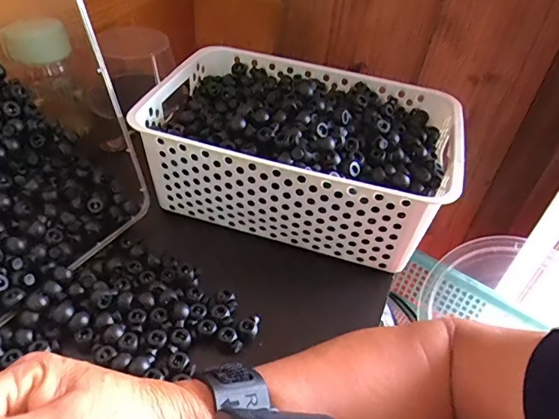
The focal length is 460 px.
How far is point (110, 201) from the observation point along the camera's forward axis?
450 millimetres

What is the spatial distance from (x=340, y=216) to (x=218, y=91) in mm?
217

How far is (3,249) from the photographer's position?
1.257 ft

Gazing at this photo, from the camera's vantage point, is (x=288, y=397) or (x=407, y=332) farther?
(x=407, y=332)

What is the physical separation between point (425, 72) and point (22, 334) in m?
0.635

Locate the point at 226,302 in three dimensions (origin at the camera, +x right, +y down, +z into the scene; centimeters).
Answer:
(-4.8, 8.3, 41.0)

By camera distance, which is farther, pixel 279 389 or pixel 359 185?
pixel 359 185

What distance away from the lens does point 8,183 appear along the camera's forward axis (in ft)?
1.384

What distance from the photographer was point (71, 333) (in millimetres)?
372

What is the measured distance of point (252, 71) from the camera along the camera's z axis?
0.560m

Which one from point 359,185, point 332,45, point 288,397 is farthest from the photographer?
point 332,45

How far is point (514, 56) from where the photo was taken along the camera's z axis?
678 mm

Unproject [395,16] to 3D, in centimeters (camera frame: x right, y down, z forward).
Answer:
(16.5, -27.5, 64.8)

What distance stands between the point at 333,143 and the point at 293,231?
96mm

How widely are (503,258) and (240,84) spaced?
1.551 feet

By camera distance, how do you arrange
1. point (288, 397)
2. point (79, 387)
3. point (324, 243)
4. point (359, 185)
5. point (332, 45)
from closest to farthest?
point (79, 387) < point (288, 397) < point (359, 185) < point (324, 243) < point (332, 45)

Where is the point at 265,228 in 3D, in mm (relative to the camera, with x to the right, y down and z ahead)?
(-14, 19, 462)

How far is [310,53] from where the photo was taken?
0.669 metres

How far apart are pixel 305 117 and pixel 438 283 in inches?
16.65

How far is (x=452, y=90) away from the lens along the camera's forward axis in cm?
72.3

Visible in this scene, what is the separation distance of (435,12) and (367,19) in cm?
9.4

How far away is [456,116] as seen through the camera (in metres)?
0.488

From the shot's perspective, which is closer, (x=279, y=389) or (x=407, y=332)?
(x=279, y=389)
